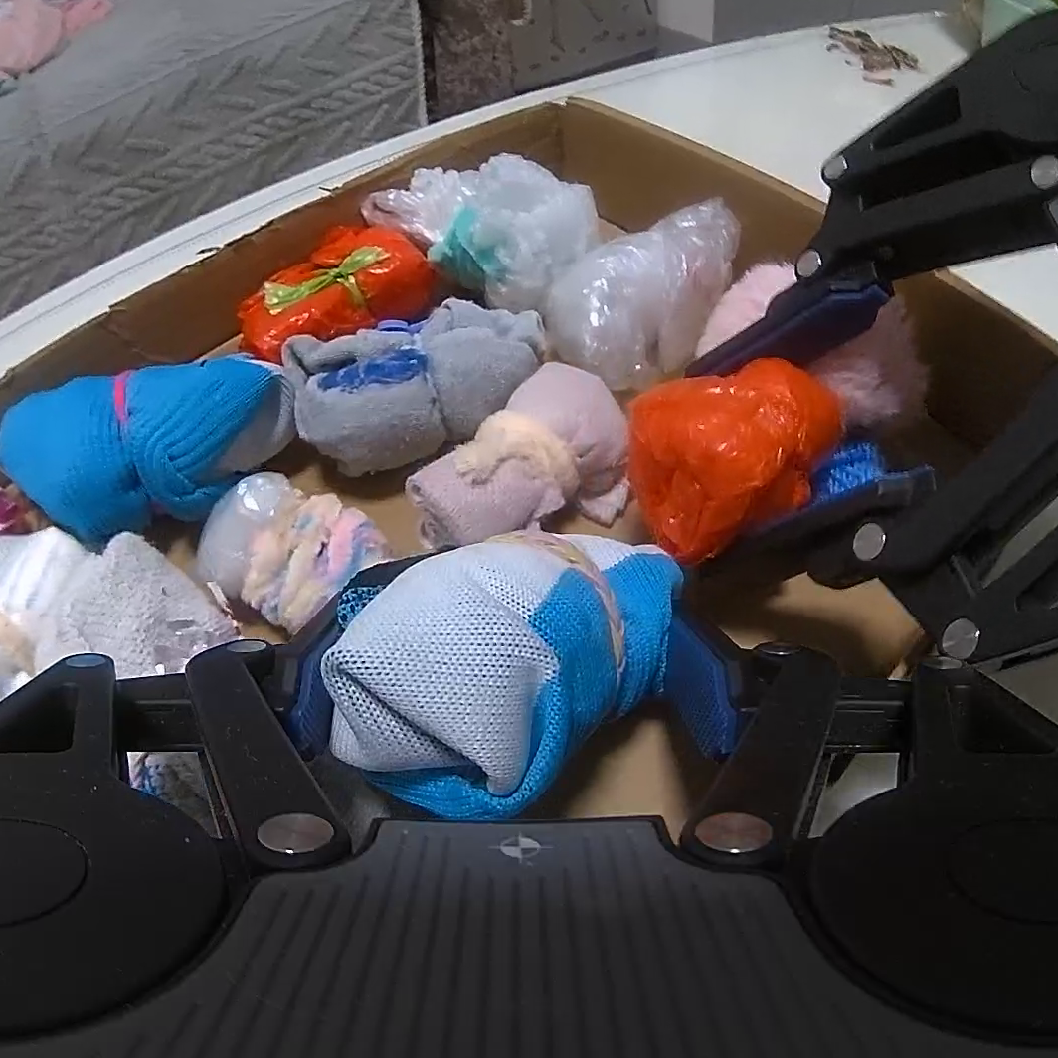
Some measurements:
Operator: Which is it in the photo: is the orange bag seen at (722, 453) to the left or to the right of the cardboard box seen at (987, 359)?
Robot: Left.
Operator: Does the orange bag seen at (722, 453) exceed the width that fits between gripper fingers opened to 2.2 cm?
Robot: Yes.
